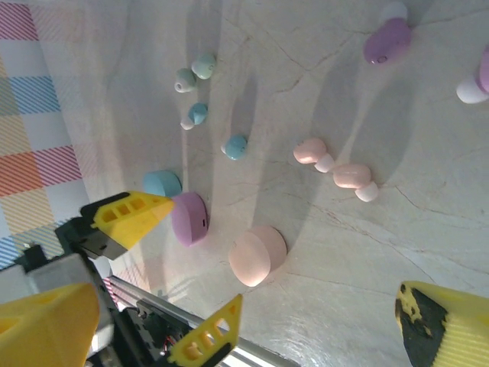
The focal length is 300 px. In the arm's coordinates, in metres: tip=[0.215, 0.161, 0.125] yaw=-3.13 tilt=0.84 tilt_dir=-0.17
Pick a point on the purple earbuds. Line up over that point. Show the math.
Purple earbuds: pixel (386, 41)
Going straight down, the gripper lands at: (398, 200)
Error right in the picture ≈ -0.010 m
Error up in the picture ≈ 0.080 m
Picture right, in the arm's axes = (cos(yaw), sin(yaw)) = (cos(-3.13), sin(-3.13)) = (-1.000, -0.012)
Picture up, in the arm's axes = (-sin(yaw), cos(yaw)) = (0.012, -1.000)
Move = error right × picture right + error up × picture up = -0.010 × (-1.000, -0.012) + 0.080 × (0.012, -1.000) = (0.011, -0.080) m
New position = tip + move = (0.215, 0.161) + (0.011, -0.080) = (0.226, 0.081) m
Length of the move = √(0.011² + (-0.080)²) = 0.081 m
Lined up already (within 0.02 m)? 0.081 ≥ 0.02, so no
